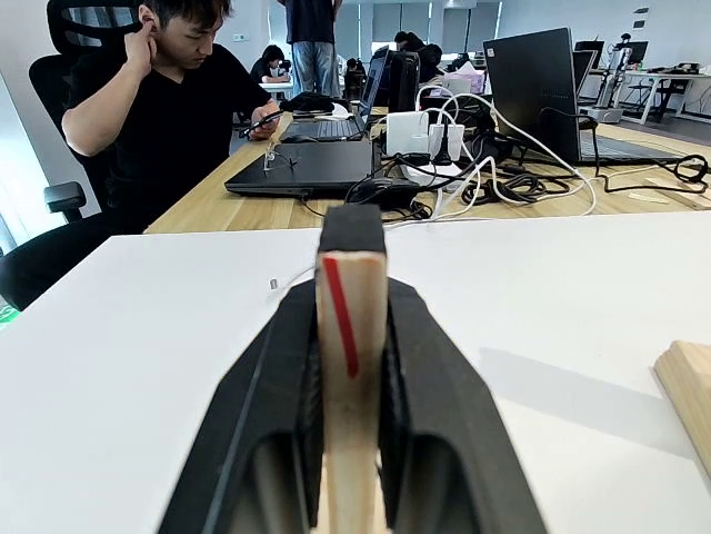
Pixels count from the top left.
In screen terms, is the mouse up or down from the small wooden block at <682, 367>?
up

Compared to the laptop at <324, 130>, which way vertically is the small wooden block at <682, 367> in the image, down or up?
down

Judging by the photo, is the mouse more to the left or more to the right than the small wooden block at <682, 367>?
left

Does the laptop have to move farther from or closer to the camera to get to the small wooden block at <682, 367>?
closer

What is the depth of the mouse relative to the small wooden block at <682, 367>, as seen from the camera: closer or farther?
farther

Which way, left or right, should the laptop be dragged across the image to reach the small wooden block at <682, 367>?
right

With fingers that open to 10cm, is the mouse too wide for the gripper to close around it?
No

